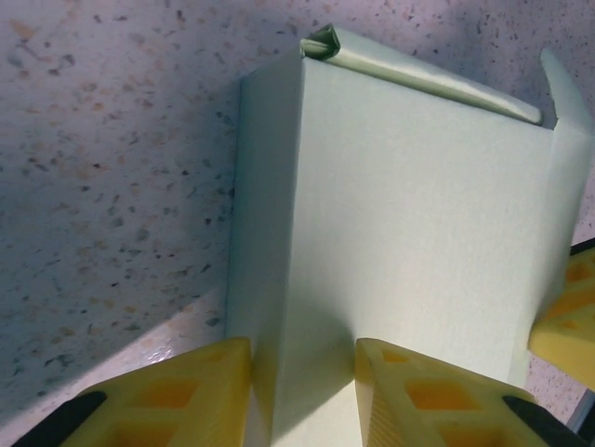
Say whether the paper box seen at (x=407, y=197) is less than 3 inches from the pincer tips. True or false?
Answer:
true
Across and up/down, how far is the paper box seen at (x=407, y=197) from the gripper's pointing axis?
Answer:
right 1.1 inches; up 1.4 inches
